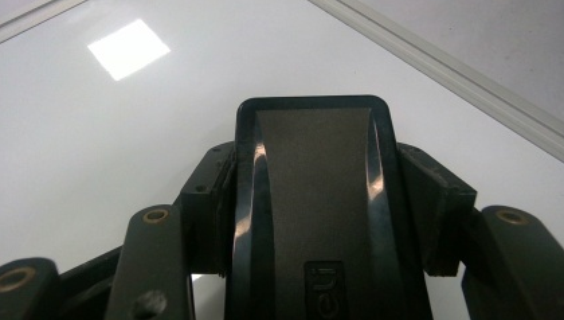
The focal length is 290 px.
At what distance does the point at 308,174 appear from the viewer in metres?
0.09

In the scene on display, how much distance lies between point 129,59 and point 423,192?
159mm

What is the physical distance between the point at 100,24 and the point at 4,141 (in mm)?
86

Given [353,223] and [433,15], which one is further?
[433,15]

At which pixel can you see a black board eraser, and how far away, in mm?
[313, 148], 89 mm

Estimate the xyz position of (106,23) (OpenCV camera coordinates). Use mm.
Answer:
(-106, -82, 174)

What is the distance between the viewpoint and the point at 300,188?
0.08m

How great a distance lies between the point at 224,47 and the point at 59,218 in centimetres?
11.3

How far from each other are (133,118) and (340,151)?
105mm

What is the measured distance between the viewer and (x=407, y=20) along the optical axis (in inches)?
6.70

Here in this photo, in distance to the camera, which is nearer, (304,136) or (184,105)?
(304,136)

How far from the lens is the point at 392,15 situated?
17.3 cm

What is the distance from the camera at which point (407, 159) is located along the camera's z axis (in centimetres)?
8.7

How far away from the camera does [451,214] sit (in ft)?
0.23

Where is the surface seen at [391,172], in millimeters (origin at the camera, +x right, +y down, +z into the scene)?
(32, 4, 86)

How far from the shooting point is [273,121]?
0.306 feet

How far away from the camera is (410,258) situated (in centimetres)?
7.4

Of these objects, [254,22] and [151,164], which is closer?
[151,164]
